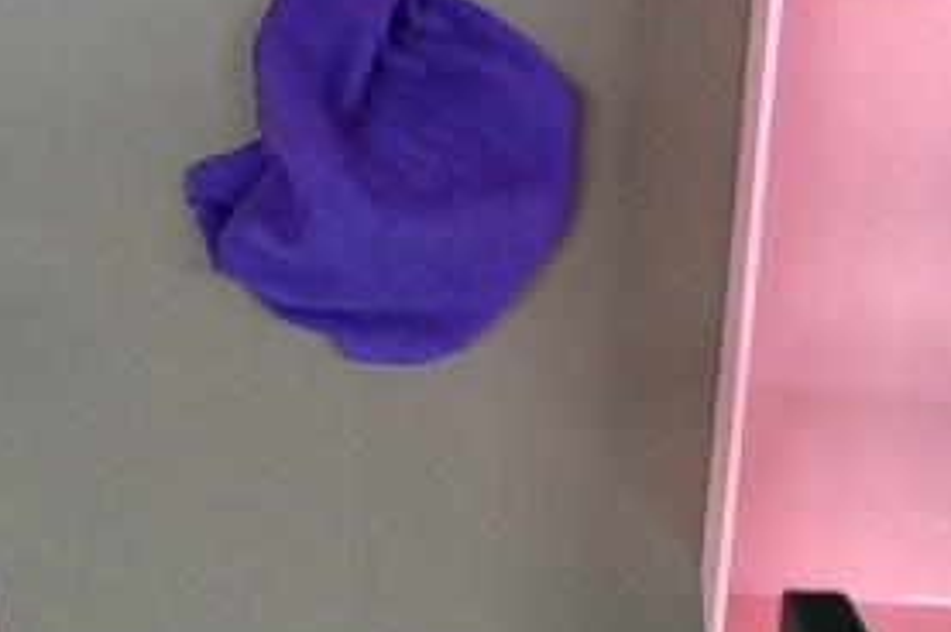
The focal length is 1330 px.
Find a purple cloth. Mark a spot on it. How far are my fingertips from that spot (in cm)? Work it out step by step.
Where the fingertips would meet: at (401, 616), depth: about 16.4 cm
Purple cloth: at (386, 159), depth: about 57.1 cm
Ahead = object depth - fingertip depth = 57.1 - 16.4 = 40.7 cm
Right of the fingertips: about -3.3 cm
Down from the fingertips: about -4.8 cm
Total distance = sqrt(ahead^2 + right^2 + down^2) = sqrt(40.7^2 + (-3.3)^2 + (-4.8)^2) = 41.1 cm
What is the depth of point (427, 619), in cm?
63.3
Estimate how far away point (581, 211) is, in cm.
59.1
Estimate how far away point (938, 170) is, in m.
0.577
